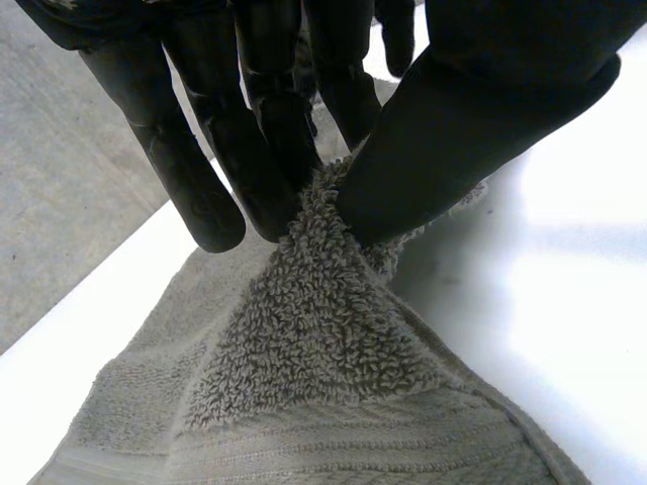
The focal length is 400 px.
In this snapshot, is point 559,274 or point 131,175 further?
point 131,175

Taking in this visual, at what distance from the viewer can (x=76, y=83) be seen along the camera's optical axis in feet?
2.194

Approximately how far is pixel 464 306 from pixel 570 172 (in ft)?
0.495

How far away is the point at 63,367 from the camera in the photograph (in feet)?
1.458

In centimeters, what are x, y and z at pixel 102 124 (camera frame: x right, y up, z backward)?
(-39.4, 21.5, -69.9)

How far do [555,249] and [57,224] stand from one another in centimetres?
73.5

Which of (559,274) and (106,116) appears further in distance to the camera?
(106,116)

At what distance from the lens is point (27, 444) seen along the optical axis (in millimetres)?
359

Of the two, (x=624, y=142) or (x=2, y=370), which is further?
(x=2, y=370)

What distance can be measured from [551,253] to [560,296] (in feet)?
0.118

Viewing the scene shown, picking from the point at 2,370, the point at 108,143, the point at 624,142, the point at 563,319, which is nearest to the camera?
the point at 563,319

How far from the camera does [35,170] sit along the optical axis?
64.6 cm

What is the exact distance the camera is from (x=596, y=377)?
0.669 ft

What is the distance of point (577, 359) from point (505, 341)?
3.6 centimetres

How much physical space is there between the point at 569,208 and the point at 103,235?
28.46 inches

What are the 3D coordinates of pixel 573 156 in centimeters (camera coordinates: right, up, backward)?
(20.5, 7.4, -32.4)

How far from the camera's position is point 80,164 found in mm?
684

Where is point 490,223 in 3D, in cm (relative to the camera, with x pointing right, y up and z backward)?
(12.7, 1.7, -30.3)

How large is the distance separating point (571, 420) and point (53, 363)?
534mm

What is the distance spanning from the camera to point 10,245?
0.634 m

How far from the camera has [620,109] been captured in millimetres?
345

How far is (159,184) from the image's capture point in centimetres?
76.9

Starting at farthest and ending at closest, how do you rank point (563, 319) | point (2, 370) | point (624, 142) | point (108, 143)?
1. point (108, 143)
2. point (2, 370)
3. point (624, 142)
4. point (563, 319)
